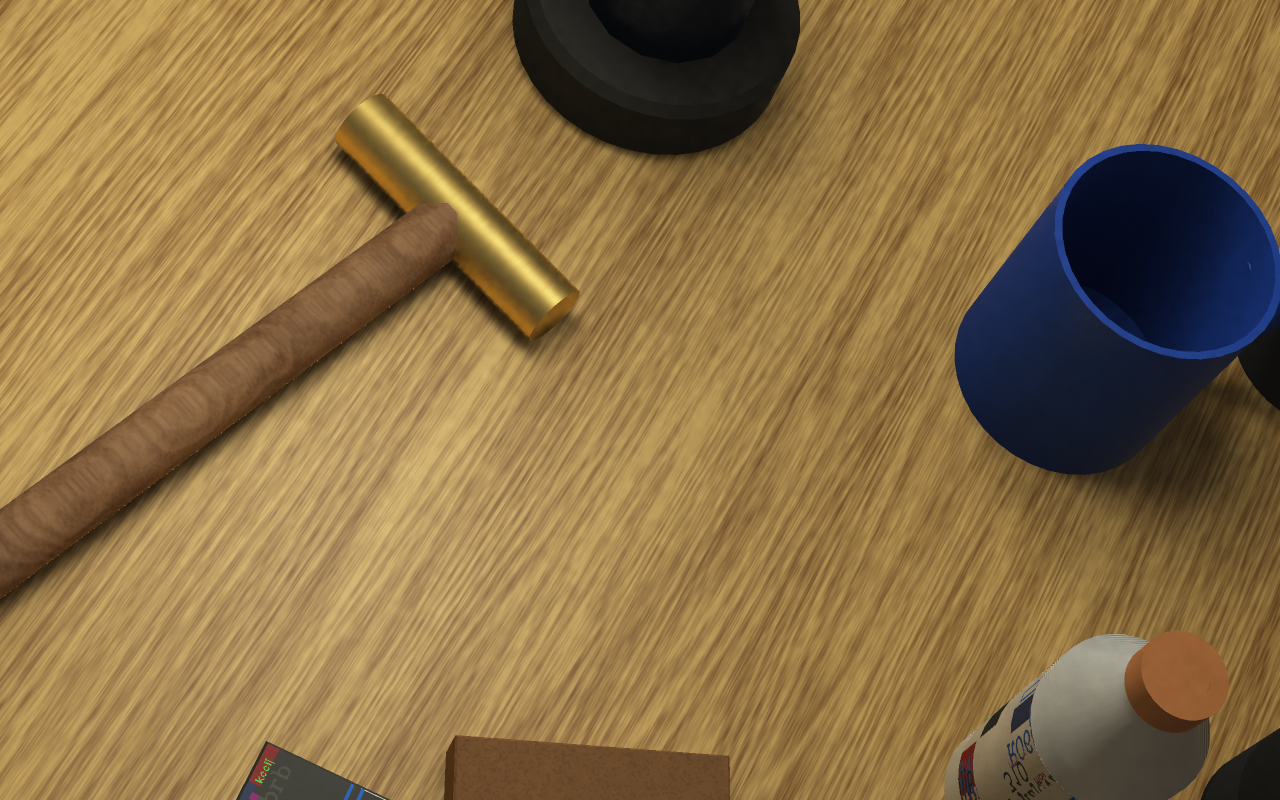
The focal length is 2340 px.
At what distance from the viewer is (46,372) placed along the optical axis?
84.9cm

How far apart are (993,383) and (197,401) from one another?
30.6 centimetres

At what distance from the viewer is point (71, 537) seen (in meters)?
0.807

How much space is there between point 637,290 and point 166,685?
0.244m

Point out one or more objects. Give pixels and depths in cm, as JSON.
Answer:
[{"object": "bottle", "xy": [1099, 725], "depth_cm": 76.0}]

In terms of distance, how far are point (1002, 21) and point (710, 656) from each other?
0.334m

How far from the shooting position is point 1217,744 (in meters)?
0.896

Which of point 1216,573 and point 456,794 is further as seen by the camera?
point 1216,573

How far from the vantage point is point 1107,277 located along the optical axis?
0.959 m

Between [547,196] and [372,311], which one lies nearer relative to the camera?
[372,311]

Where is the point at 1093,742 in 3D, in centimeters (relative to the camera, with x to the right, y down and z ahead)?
(14.8, 11.2, 76.2)

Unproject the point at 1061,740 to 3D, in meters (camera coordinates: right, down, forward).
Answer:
(0.139, 0.112, 0.769)

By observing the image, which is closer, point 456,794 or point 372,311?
point 456,794

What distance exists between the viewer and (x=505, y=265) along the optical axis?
2.901ft

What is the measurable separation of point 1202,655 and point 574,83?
34.1 centimetres

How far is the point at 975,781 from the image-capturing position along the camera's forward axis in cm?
83.2

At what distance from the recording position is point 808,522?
2.939 feet

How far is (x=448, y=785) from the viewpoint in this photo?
80.7cm
